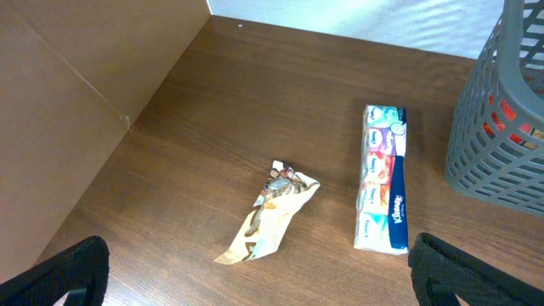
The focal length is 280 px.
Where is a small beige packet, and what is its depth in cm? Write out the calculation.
Pixel: (290, 188)
Opposite edges: (245, 260), (297, 172)
Size in pixels = sqrt((297 - 245)**2 + (260 - 172)**2) = 102 px
True size ~ 17.4 cm
Depth = focal length * true size / size in pixels = 280 * 17.4 / 102 = 47.8 cm
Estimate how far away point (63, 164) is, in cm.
53.6
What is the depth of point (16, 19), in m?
0.404
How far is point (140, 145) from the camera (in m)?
0.638
